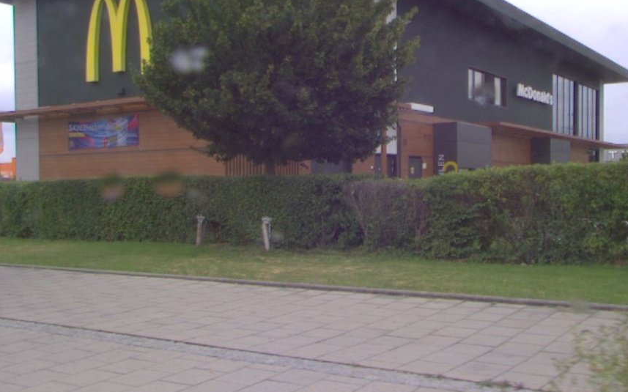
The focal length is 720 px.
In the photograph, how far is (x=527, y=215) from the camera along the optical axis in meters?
11.0

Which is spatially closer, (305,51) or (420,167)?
(305,51)

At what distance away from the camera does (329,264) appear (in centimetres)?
1106

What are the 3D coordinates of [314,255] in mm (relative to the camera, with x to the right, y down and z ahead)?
(13, 989, 12469)

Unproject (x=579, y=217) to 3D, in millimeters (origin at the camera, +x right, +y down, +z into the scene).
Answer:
(3950, 308, 10450)

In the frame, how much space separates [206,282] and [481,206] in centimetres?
453

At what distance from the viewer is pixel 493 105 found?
118ft

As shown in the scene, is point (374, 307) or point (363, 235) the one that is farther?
point (363, 235)

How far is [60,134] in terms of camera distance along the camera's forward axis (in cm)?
2801

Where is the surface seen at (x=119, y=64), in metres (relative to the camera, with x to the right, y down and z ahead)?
(-6.72, -4.41, 25.63)

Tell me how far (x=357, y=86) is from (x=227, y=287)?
17.2 feet

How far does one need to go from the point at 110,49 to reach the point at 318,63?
51.2 feet

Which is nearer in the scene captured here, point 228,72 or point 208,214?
point 228,72

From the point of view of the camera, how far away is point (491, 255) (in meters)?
11.5

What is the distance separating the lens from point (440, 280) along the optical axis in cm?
896

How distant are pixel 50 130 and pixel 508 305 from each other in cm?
2461

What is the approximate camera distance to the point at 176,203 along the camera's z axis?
51.0 ft

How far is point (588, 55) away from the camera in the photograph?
4251cm

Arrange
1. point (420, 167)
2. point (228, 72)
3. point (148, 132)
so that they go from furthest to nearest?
point (420, 167), point (148, 132), point (228, 72)

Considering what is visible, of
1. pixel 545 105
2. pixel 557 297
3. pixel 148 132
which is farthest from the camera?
pixel 545 105

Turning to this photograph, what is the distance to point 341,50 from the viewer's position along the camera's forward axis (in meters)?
13.2

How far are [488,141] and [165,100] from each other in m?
21.5

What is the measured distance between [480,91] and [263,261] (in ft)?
84.3
